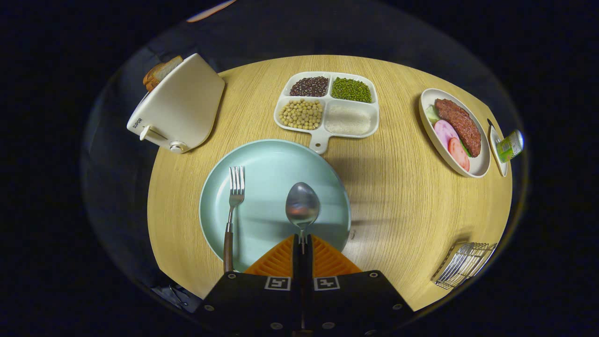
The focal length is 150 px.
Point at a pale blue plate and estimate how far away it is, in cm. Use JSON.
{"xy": [281, 164], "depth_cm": 20.6}
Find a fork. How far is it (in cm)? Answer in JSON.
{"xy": [236, 171], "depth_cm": 21.2}
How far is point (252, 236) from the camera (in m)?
0.192
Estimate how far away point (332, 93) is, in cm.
22.5
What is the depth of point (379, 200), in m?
0.182
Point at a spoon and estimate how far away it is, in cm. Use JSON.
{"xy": [306, 198], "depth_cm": 18.1}
